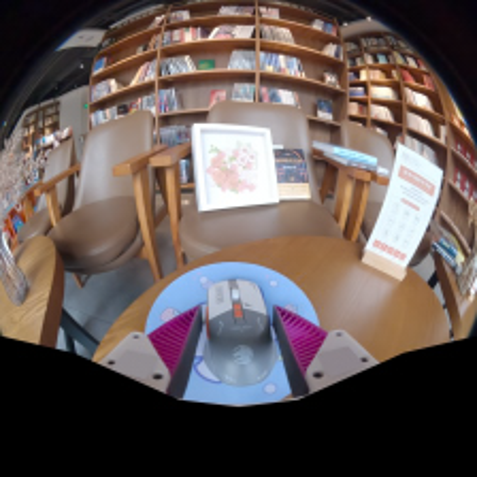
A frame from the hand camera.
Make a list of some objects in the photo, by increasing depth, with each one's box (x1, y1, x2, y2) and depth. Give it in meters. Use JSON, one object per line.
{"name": "blue round mouse pad", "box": [145, 262, 319, 405], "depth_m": 0.224}
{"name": "wooden sign holder", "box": [362, 249, 407, 281], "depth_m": 0.271}
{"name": "brown leather chair", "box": [179, 100, 343, 260], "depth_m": 0.496}
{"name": "brown leather chair", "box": [49, 111, 166, 279], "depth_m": 0.538}
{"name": "white framed floral picture", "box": [192, 124, 279, 211], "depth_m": 0.594}
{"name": "dark blue book", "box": [275, 149, 311, 200], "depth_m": 0.679}
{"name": "brown leather chair", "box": [341, 121, 432, 266], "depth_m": 0.689}
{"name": "dark blue book", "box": [317, 98, 332, 119], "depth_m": 1.314}

